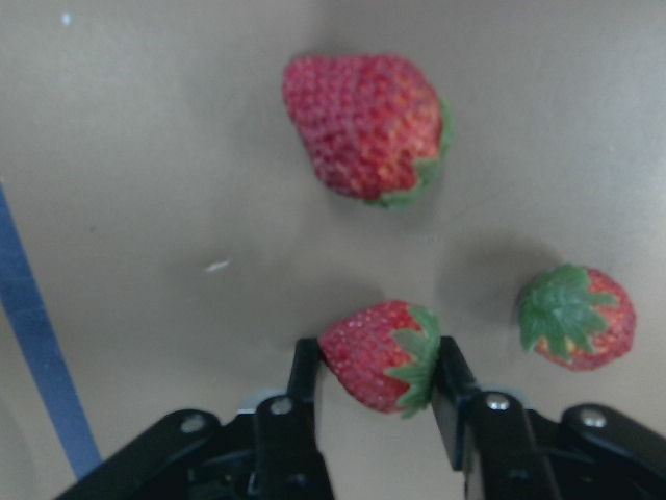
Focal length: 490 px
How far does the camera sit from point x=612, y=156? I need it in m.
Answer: About 0.139m
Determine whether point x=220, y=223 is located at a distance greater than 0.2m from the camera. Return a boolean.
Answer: False
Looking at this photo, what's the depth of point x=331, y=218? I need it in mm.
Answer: About 131mm
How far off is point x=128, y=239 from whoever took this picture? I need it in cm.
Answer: About 12.3cm
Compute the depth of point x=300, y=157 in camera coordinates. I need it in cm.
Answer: About 12.2cm
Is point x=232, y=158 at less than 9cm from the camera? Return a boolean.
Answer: False
